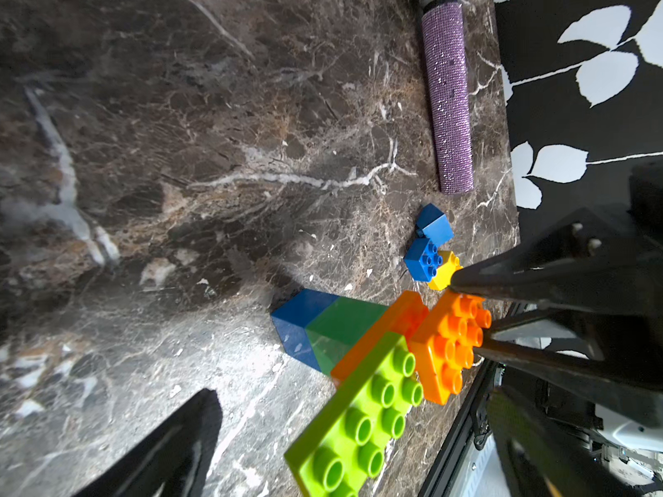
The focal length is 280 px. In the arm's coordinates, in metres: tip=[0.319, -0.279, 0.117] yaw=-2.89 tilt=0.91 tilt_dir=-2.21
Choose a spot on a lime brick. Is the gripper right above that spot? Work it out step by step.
Lime brick: pixel (361, 421)
Spot straight below the gripper: (229, 338)
Offset right in the image ≈ 0.007 m
Offset up in the image ≈ -0.010 m
Image right, in the arm's axes = (cos(yaw), sin(yaw)) = (cos(-2.89), sin(-2.89)) = (-0.969, -0.249)
Image up, in the arm's axes = (-sin(yaw), cos(yaw)) = (0.249, -0.969)
Move = offset right * image right + offset up * image up = 0.007 * (-0.969, -0.249) + (-0.010) * (0.249, -0.969) = (-0.009, 0.008) m
Goal = tip + move = (0.319, -0.279) + (-0.009, 0.008) = (0.310, -0.271) m
Distance to move = sqrt((-0.009)^2 + 0.008^2) = 0.012 m
Lined up (within 0.02 m)? 0.012 < 0.02, so yes
